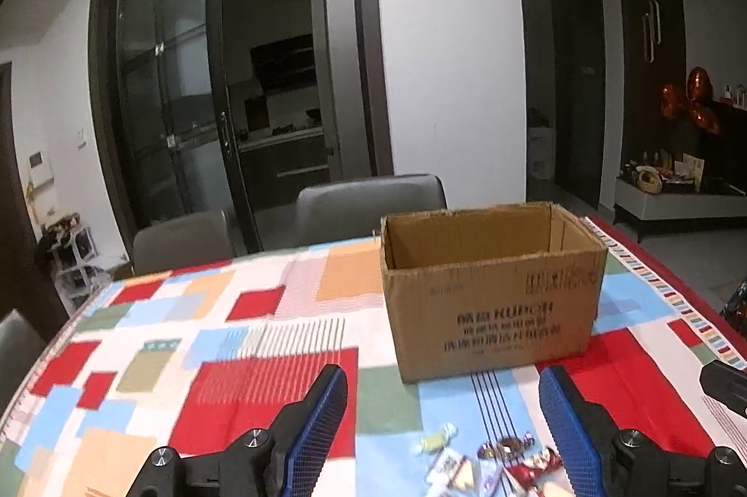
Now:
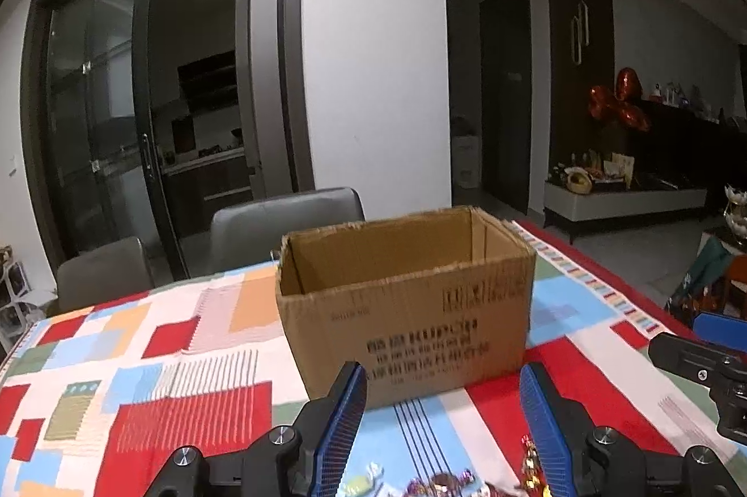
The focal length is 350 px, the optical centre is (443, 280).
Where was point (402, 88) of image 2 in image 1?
[480, 79]
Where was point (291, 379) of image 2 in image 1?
[378, 346]
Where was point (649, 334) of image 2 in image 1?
[702, 335]
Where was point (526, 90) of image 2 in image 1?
[599, 85]
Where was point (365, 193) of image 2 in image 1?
[442, 179]
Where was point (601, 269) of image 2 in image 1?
[665, 269]
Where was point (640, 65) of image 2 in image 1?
[710, 66]
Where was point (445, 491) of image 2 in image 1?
[509, 452]
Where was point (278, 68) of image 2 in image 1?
[357, 55]
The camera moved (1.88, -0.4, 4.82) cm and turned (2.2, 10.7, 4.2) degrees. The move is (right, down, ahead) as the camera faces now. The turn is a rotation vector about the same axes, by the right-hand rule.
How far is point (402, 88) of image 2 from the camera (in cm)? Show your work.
In image 1: (480, 79)
Lens distortion: too large to triangulate
Depth ≈ 126.4 cm
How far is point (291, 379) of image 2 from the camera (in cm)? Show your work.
In image 1: (378, 346)
Lens distortion: too large to triangulate
Depth ≈ 38.0 cm
